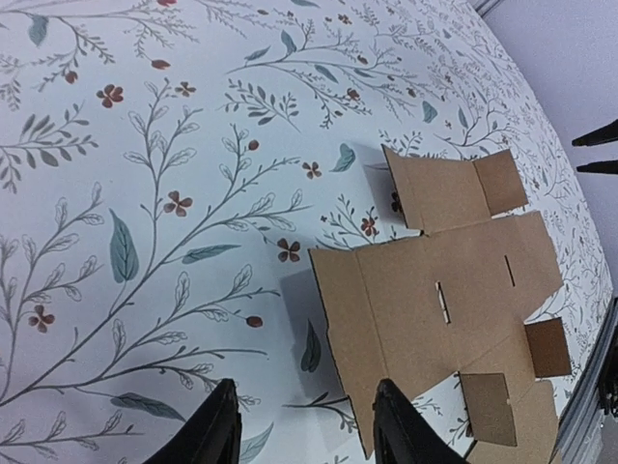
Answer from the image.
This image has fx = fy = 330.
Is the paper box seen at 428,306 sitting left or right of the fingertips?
right
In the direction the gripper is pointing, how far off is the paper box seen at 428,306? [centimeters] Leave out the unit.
10.0
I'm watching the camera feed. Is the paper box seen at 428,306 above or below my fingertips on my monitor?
above
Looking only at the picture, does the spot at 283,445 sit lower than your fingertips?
yes
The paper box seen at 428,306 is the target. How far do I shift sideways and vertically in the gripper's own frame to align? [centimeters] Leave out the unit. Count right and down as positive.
7.9, 4.6
